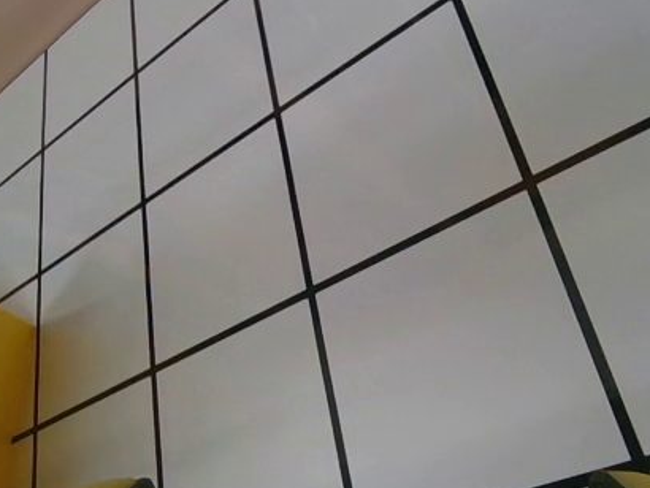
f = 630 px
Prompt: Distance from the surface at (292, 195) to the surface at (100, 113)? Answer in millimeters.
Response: 195

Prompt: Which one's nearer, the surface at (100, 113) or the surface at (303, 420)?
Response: surface at (303, 420)

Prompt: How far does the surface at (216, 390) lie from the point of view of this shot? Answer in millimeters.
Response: 280

